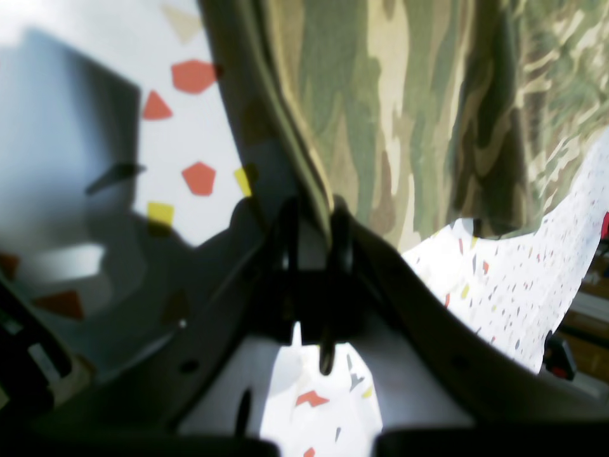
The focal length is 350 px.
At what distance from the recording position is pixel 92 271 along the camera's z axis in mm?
99

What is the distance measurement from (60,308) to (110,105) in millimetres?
56

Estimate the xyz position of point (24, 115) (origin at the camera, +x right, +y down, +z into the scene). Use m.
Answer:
(-0.063, -0.025, 0.081)

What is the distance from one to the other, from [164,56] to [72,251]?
0.056m

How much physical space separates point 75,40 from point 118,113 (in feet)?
0.056

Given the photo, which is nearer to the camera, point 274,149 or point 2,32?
point 2,32

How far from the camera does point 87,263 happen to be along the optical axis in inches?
3.85

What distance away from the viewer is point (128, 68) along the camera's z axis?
3.38 inches

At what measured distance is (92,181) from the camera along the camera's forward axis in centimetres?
9.3

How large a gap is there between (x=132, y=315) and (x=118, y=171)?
40 mm

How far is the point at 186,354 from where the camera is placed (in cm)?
6.3

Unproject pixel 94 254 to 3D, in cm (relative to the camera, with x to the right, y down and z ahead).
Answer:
(-5.7, 0.7, 9.8)

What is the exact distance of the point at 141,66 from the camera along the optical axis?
0.084 meters

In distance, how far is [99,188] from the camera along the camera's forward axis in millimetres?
94

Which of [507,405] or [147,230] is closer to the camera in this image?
[507,405]

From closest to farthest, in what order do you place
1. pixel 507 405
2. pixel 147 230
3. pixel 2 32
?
pixel 507 405, pixel 2 32, pixel 147 230

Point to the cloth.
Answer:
(422, 115)

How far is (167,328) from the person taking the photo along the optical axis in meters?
0.103
